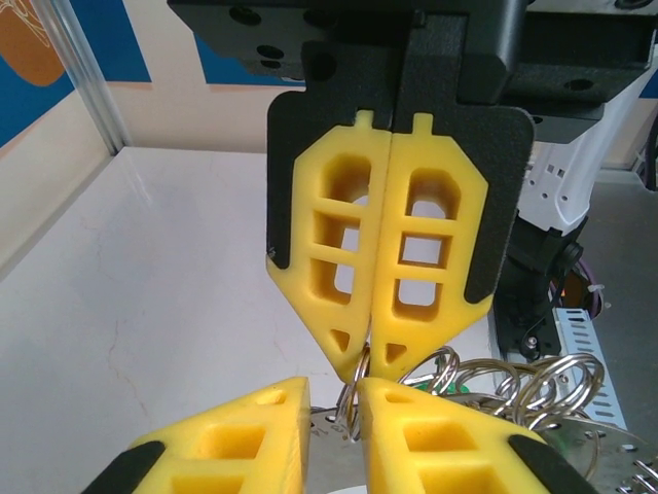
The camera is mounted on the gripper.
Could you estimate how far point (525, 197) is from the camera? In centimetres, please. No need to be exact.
42 cm
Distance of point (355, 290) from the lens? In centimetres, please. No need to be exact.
9 cm
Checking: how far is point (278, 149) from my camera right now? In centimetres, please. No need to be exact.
9 cm
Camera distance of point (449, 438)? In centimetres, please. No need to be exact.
7 cm
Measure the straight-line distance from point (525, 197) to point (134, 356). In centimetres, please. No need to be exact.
50 cm
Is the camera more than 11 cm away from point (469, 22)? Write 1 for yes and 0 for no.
0
